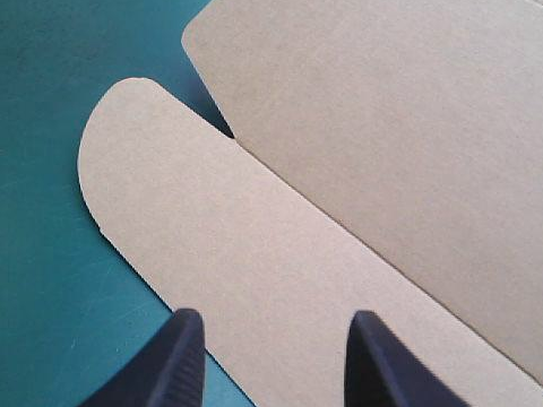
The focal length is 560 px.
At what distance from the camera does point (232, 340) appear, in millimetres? 285 millimetres.
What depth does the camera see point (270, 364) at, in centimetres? 28 centimetres.
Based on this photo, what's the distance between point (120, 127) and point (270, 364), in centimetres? 20 centimetres.
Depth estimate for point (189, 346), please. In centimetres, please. 10 centimetres.
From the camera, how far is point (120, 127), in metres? 0.38 metres.
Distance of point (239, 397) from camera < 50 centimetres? Yes.
